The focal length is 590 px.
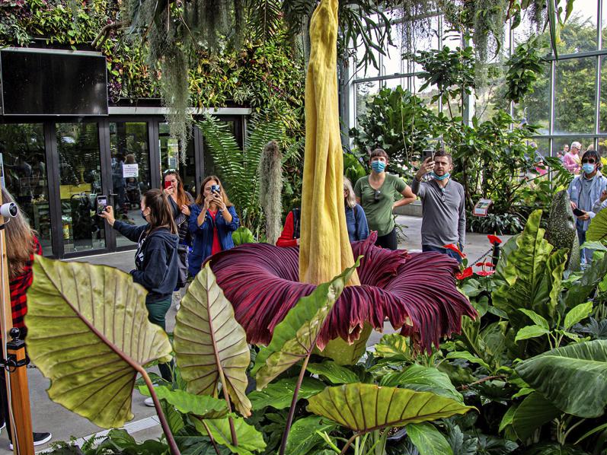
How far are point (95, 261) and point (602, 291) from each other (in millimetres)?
5946

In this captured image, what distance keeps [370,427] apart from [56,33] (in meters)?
6.55

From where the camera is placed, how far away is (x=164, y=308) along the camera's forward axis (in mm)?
3132

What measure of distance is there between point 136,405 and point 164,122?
504 centimetres

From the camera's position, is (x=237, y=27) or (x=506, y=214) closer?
(x=237, y=27)

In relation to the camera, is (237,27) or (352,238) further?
(352,238)

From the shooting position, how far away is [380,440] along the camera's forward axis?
116cm

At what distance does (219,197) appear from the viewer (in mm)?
4021

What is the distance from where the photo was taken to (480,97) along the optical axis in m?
9.70

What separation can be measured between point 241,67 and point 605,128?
528 cm

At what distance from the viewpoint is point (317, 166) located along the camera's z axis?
1.12 metres

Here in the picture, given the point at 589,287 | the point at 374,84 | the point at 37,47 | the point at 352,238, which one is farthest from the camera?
the point at 374,84

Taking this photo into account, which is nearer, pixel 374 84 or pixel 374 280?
pixel 374 280

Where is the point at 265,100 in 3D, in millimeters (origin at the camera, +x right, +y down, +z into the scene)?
(-530, -1780, 8318)

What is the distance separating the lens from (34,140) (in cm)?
652

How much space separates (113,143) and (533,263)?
626 cm

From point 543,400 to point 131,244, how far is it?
6.79m

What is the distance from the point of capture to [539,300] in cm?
171

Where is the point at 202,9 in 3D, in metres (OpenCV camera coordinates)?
(-0.47, -1.03, 2.82)

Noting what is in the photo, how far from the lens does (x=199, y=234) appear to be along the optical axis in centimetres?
415

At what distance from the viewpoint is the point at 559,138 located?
29.7 feet

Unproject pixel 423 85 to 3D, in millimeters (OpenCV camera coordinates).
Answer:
(1693, -2010, 8374)

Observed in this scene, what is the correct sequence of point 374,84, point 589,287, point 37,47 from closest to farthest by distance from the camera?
point 589,287 → point 37,47 → point 374,84
